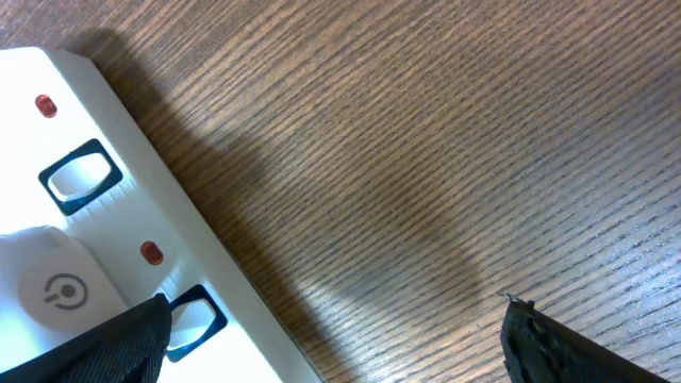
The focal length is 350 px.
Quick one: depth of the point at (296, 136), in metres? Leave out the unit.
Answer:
0.110
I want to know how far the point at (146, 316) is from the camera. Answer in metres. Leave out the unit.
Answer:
0.083
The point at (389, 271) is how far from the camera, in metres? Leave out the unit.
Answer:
0.111
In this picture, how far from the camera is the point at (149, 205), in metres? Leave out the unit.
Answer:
0.103
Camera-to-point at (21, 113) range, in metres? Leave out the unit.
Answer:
0.102
